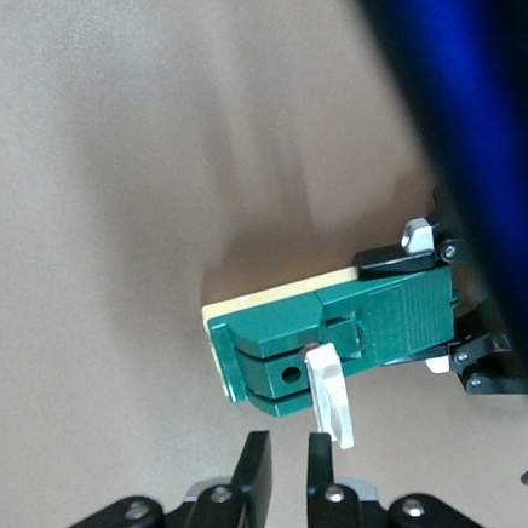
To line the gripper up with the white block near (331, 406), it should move 1.6 centimeters right and 1.0 centimeters up.
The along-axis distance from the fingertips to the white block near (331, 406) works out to 2.9 centimeters.
